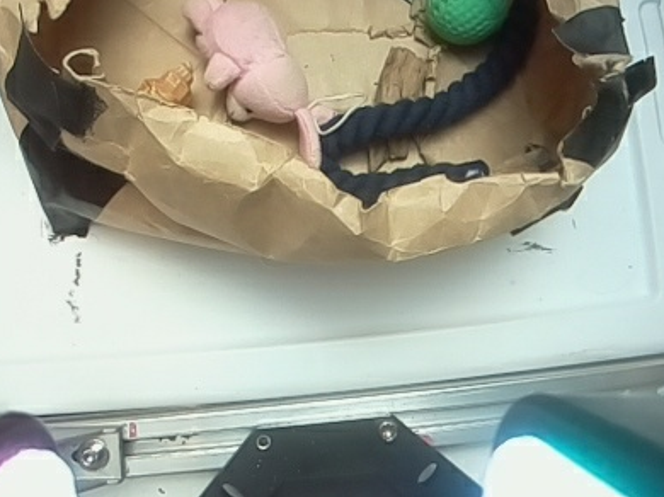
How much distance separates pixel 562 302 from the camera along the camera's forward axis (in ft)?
0.99

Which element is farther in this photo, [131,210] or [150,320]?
[150,320]

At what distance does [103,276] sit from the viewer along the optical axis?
0.924ft

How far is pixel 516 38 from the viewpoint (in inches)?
11.69

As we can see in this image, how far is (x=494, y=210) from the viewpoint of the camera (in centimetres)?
19.0

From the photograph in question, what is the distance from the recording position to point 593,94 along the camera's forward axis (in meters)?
0.20

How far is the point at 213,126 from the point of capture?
6.91 inches

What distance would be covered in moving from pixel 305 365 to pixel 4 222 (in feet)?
0.58

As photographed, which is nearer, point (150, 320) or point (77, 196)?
point (77, 196)

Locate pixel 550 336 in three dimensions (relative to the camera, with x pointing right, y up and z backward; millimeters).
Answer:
(112, -45, -298)

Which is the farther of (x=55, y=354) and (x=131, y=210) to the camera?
(x=55, y=354)

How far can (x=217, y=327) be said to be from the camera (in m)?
0.28

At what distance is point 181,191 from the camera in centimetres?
18.6

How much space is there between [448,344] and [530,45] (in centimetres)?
16.0

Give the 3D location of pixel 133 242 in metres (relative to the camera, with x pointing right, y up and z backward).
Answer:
(-0.103, 0.003, -0.284)

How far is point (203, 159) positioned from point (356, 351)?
150 mm

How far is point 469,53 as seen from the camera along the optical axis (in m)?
0.31

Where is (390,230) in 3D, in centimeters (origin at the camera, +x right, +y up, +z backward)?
(1.9, 0.6, -18.1)

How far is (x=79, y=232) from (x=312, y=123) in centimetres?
13.4

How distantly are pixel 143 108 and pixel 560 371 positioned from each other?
0.797ft

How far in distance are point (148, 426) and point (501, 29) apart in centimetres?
27.5
